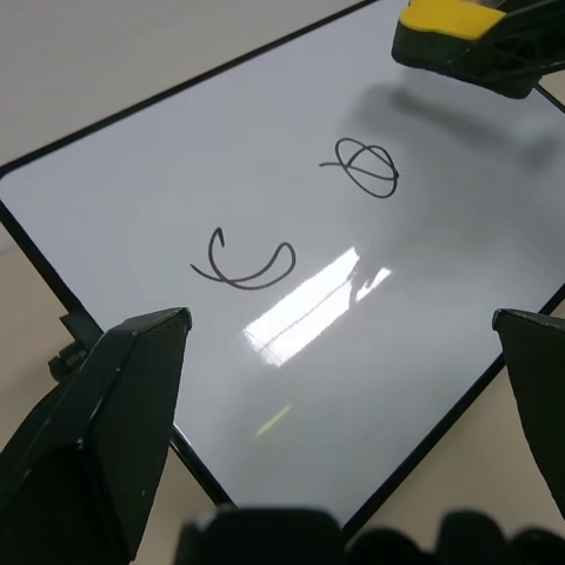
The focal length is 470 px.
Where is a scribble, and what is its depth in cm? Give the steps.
Pixel: (374, 150)
Opposite edges: (335, 147), (397, 183)
Size in the image = sqrt((397 - 335)^2 + (183 - 147)^2) = 72 px
Physical size: about 3.5 cm
Depth = focal length * physical size / size in the image = 470 * 3.5 / 72 = 22.8 cm
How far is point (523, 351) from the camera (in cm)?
9.6
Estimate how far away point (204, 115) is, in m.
0.222
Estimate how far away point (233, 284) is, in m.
0.190
